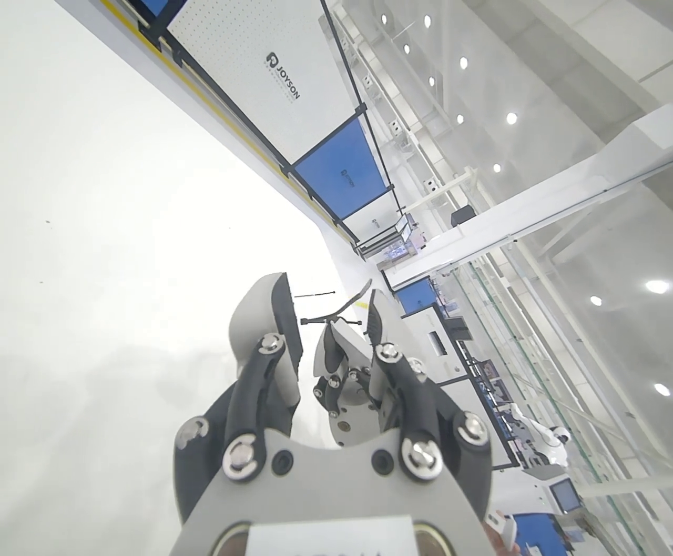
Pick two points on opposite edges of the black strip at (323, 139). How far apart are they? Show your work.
Real size ≈ 88.8 cm
Edges: (283, 173), (365, 105)
Apparent size = √((365 − 283)² + (173 − 105)²) = 107 px
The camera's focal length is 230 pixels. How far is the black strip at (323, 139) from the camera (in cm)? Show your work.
Depth = focal length × real size / apparent size = 230 × 88.8 / 107 = 190.9 cm
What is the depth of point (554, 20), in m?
2.103
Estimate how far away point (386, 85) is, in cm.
424.6
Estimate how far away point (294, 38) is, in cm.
140.5
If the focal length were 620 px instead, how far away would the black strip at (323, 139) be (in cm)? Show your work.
Depth = focal length × real size / apparent size = 620 × 88.8 / 107 = 514.5 cm
